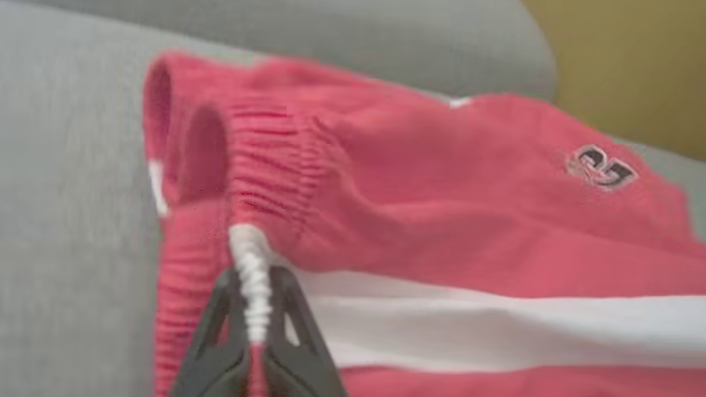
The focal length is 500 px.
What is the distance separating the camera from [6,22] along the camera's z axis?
0.614 ft

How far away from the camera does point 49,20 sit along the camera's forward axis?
0.200m

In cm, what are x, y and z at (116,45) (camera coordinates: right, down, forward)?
(-10.3, -6.8, 20.9)

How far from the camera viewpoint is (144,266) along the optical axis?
139 mm

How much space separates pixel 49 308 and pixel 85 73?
0.357 feet

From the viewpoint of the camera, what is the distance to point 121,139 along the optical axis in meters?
0.170

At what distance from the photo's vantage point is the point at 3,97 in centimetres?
15.9

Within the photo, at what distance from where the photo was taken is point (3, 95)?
0.524ft

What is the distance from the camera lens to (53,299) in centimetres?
11.9

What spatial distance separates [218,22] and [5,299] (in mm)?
331

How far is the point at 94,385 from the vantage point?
11.0 centimetres

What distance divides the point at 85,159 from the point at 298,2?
31.1 cm

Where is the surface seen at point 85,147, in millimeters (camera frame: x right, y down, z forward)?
(-91, -18, 160)

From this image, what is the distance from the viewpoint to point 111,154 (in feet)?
0.534

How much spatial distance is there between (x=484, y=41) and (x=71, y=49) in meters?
0.385

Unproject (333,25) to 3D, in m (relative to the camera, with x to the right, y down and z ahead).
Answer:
(-0.018, -0.148, 0.442)
